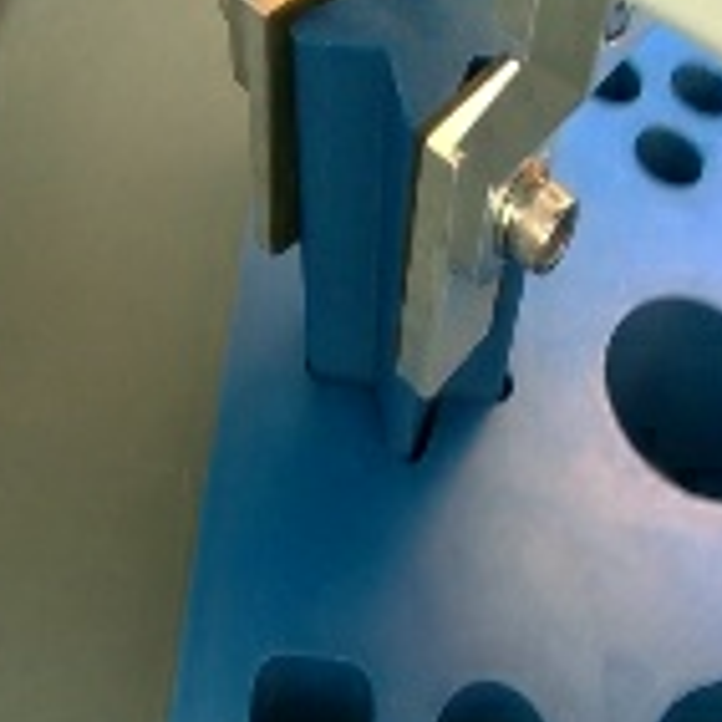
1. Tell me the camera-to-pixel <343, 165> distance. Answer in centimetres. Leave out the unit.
14.0
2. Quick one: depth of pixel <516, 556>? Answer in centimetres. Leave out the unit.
15.8
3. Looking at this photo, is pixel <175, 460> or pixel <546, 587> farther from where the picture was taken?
pixel <175, 460>
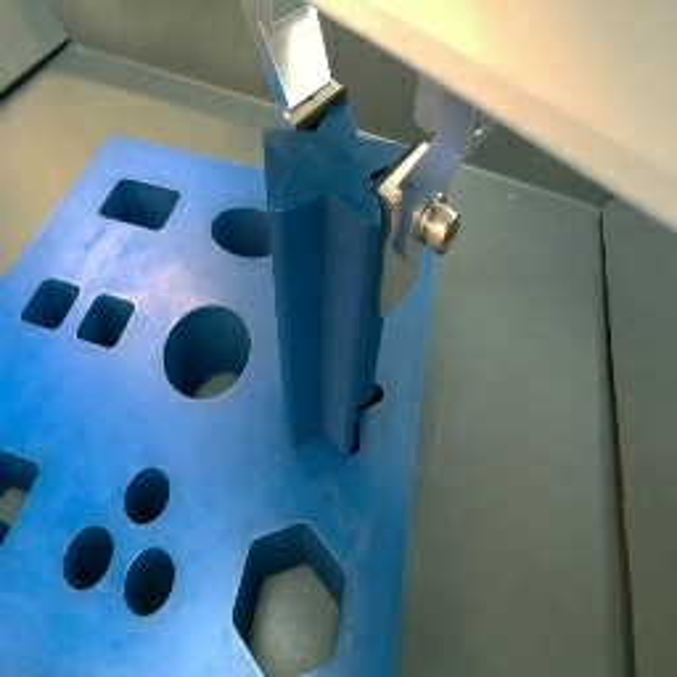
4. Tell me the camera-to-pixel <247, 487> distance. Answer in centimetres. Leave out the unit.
17.6
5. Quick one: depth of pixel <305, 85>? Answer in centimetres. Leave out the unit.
12.9
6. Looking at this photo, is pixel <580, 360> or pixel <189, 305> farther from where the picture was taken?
pixel <580, 360>
